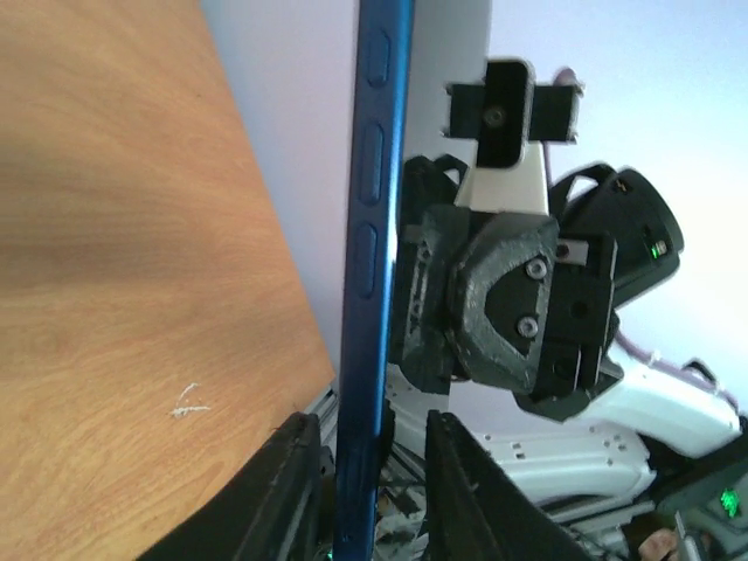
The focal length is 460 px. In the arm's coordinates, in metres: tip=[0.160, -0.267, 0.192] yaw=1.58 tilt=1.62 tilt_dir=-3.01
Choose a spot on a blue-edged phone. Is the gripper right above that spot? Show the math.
Blue-edged phone: pixel (386, 20)
Where the gripper would land: left of the image
Error right in the image ~ -0.069 m, after correcting for the viewing angle (in raw pixels, the point is right of the landing spot)
Error up in the image ~ -0.009 m
Image right, in the arm's axes = (cos(yaw), sin(yaw)) = (cos(1.58), sin(1.58)) = (-0.009, 1.000)
Image up, in the arm's axes = (-sin(yaw), cos(yaw)) = (-1.000, -0.009)
Move = error right * image right + error up * image up = -0.069 * (-0.009, 1.000) + (-0.009) * (-1.000, -0.009) = (0.010, -0.069) m
Goal = tip + move = (0.160, -0.267) + (0.010, -0.069) = (0.170, -0.336) m
Distance to move = sqrt(0.010**2 + (-0.069)**2) = 0.070 m
Lined up (within 0.02 m)? 0.070 >= 0.02, so no
